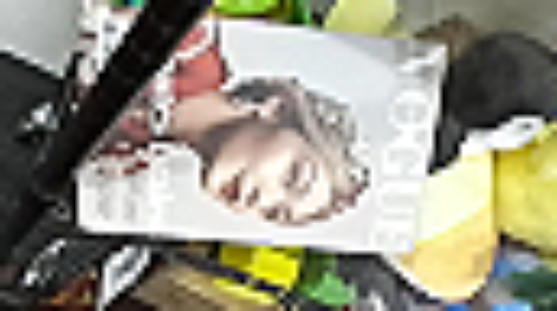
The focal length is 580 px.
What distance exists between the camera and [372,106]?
46.0 cm

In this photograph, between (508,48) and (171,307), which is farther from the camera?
(171,307)

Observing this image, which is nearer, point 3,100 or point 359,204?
point 359,204

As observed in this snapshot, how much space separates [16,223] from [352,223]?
0.997 feet

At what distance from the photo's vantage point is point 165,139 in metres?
0.448

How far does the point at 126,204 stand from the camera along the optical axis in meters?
0.454

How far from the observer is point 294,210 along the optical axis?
1.517ft

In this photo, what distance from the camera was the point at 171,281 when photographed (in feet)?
2.503

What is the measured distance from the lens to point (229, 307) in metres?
0.776

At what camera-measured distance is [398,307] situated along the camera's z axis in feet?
1.966

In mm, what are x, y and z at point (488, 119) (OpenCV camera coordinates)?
(172, -29, 471)

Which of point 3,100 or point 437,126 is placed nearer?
point 437,126

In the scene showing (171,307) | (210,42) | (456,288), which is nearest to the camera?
(210,42)

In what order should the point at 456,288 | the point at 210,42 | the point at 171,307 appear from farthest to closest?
the point at 171,307 > the point at 456,288 > the point at 210,42

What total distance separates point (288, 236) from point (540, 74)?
245 mm

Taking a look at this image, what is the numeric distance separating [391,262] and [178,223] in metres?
0.242

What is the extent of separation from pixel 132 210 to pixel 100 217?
26mm

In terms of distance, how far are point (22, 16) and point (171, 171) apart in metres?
0.537

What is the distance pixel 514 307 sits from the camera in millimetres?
595

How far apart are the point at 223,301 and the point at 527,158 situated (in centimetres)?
43.2

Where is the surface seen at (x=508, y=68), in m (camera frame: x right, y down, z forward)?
(0.188, -0.071, 0.471)

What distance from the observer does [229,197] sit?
1.500ft

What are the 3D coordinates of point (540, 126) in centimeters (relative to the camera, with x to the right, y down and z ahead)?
(21.5, -2.4, 47.0)
